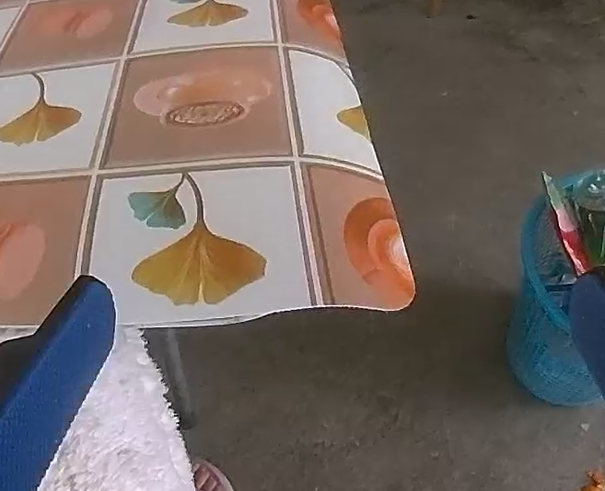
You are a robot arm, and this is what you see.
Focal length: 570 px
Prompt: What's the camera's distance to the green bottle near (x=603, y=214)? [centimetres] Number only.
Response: 57

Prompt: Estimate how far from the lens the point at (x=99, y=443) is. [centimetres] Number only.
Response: 22

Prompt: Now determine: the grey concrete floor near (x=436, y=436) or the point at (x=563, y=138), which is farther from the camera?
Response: point at (x=563, y=138)

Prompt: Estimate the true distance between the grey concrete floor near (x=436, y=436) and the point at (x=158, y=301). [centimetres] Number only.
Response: 53

